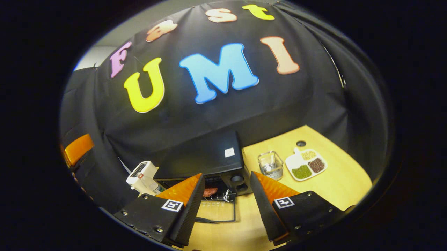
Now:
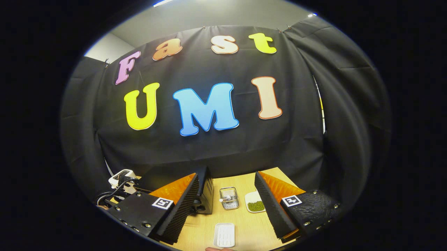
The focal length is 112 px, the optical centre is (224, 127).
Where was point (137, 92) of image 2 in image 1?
[137, 74]
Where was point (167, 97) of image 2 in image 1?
[173, 68]
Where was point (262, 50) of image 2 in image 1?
[260, 17]
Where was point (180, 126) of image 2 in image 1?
[194, 93]
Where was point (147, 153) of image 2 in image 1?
[163, 135]
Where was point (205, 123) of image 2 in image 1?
[222, 84]
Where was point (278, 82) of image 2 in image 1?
[287, 41]
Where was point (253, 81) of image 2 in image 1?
[261, 40]
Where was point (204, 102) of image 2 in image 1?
[217, 63]
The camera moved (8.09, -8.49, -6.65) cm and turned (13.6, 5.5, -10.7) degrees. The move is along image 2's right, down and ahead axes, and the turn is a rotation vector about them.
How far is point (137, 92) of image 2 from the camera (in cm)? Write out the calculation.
In image 1: (137, 74)
Lens distortion: too large to triangulate
Depth by eye ≈ 52.9 cm
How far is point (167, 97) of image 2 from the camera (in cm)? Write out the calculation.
In image 1: (173, 68)
Lens distortion: too large to triangulate
Depth by eye ≈ 58.6 cm
